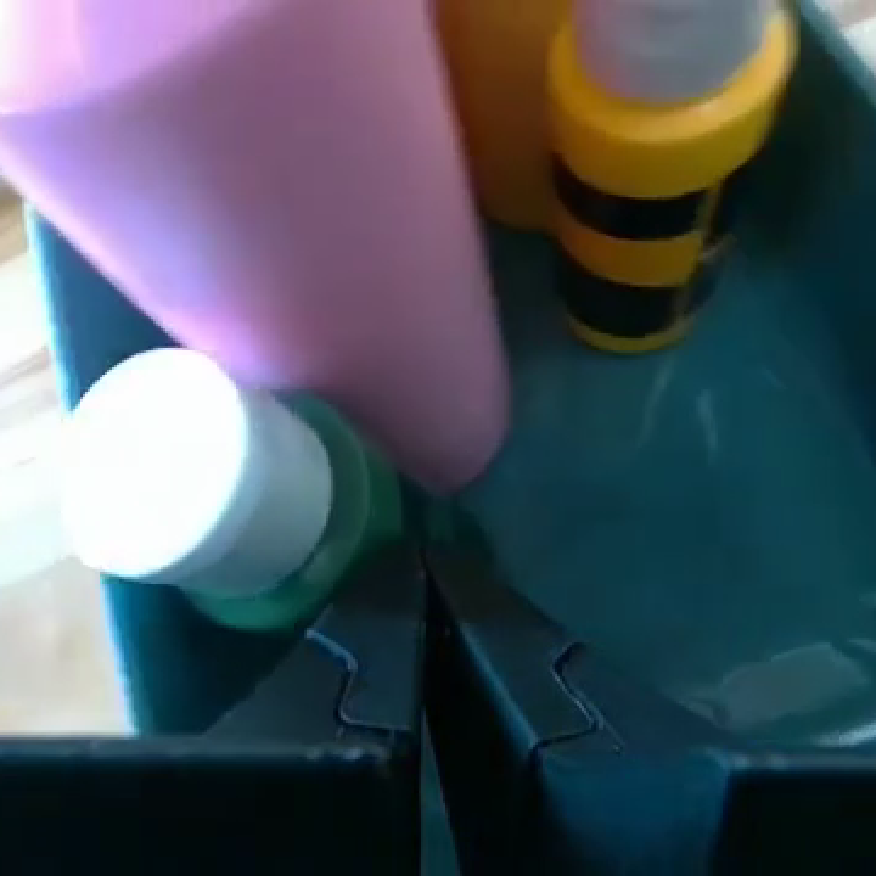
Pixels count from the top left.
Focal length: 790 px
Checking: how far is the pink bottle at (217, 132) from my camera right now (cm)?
6.5 centimeters

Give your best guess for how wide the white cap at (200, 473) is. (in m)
0.031 meters

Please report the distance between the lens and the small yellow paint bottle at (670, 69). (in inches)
4.1 inches

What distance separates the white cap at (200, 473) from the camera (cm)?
8.2 centimeters

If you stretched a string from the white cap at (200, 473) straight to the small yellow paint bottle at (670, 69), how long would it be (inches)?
3.2 inches

